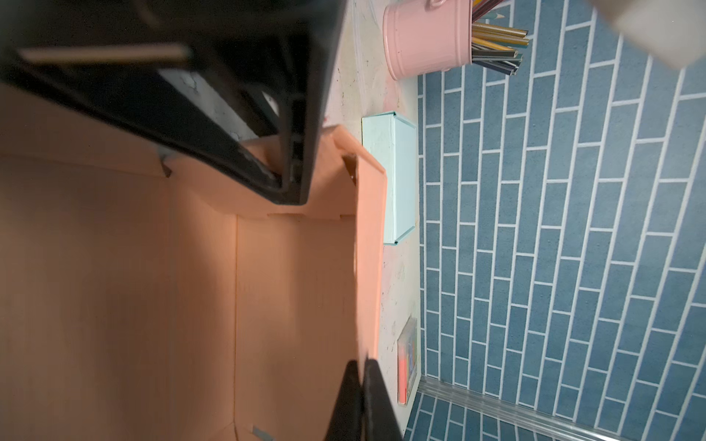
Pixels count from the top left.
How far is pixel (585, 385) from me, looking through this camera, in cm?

60.1

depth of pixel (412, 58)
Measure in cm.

36.5

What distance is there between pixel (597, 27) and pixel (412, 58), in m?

0.356

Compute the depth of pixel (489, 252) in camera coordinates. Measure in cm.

61.3

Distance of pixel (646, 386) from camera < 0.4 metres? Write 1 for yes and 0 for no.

0

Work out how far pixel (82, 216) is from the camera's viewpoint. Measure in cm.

10.0

